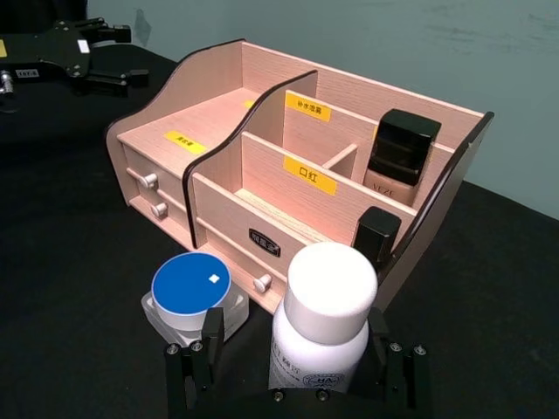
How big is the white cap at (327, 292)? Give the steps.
Physical size ≈ 4.1 cm
Edges: (309, 338), (346, 245)
Size in pixels = √((346 - 309)² + (338 - 245)²) = 100 px
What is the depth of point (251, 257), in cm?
26.9
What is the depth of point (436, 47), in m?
0.400
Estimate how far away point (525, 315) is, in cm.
28.8
